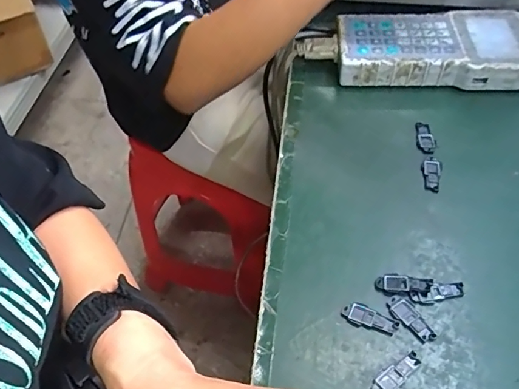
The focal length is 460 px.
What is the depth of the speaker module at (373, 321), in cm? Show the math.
Opposite edges: (344, 308), (394, 333)
Actual size ≈ 4.0 cm
Size in the image = sqrt((394 - 344)^2 + (333 - 308)^2) = 56 px
Depth = focal length * actual size / size in the image = 460 * 4.0 / 56 = 32.9 cm
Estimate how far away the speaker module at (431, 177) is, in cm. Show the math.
Opposite edges: (432, 157), (428, 191)
Actual size ≈ 3.0 cm
Size in the image = sqrt((432 - 428)^2 + (191 - 157)^2) = 34 px
Depth = focal length * actual size / size in the image = 460 * 3.0 / 34 = 40.6 cm
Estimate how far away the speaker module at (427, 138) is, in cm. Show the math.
Opposite edges: (424, 123), (426, 155)
Actual size ≈ 3.0 cm
Size in the image = sqrt((426 - 424)^2 + (155 - 123)^2) = 32 px
Depth = focal length * actual size / size in the image = 460 * 3.0 / 32 = 43.1 cm
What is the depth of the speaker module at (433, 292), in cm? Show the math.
Opposite edges: (411, 300), (463, 286)
Actual size ≈ 4.0 cm
Size in the image = sqrt((463 - 411)^2 + (300 - 286)^2) = 54 px
Depth = focal length * actual size / size in the image = 460 * 4.0 / 54 = 34.1 cm
